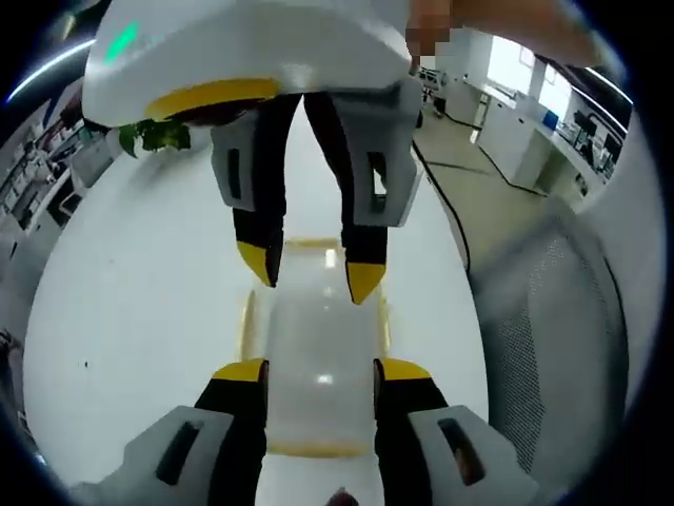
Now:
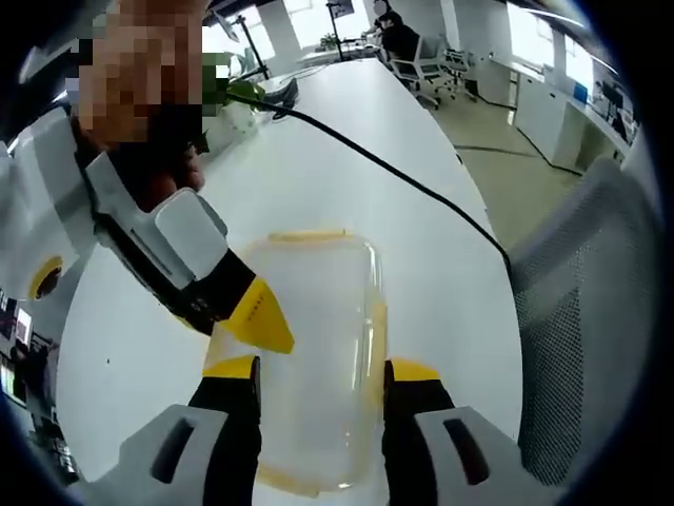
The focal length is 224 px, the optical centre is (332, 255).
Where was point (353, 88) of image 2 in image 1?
hidden
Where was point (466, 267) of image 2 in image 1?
[437, 274]
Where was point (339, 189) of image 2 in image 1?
[328, 202]
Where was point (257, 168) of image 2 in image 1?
hidden
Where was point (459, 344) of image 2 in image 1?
[436, 333]
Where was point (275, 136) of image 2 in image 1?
hidden
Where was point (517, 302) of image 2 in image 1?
[478, 302]
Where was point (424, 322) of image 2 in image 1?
[408, 316]
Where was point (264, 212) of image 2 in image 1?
hidden
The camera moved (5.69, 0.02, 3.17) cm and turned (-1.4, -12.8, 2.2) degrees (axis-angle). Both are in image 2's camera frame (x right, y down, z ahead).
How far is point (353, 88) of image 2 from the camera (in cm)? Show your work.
Same point in image 1: hidden, so can't triangulate
Estimated depth ≈ 59.3 cm
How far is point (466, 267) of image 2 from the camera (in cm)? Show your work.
Same point in image 1: (437, 274)
Lens distortion: too large to triangulate
Estimated depth ≈ 20.0 cm
